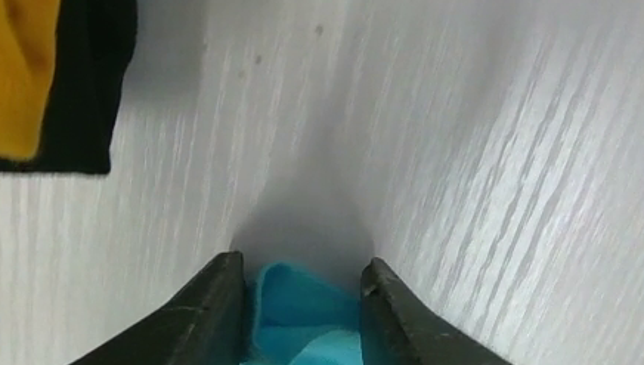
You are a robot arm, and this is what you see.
Input: Range to point (x=28, y=231)?
Output: Roughly 14.5 cm.
Input: What depth does the camera see point (x=539, y=49) at?
Output: Roughly 13.0 cm.
Input: How far back is point (x=452, y=198) relative to point (x=62, y=80), as seen by the camera?
Output: Roughly 4.0 cm.
Input: Find the distance between point (x=28, y=231) and point (x=395, y=133).
Output: Roughly 8.7 cm.
